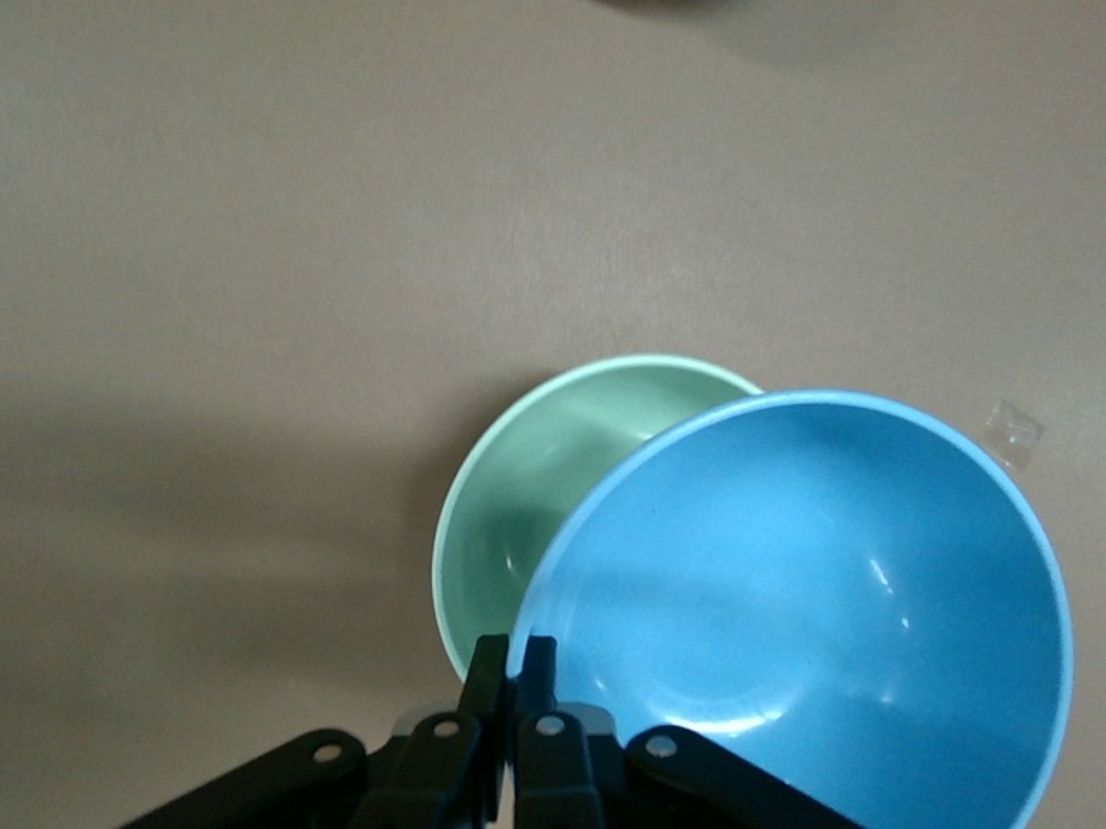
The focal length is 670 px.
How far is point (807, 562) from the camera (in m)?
0.168
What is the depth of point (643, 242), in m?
0.257
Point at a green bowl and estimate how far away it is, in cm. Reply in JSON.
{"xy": [536, 520], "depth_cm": 25.1}
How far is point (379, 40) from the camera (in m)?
0.231
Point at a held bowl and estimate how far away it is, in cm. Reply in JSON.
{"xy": [813, 603], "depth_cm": 16.9}
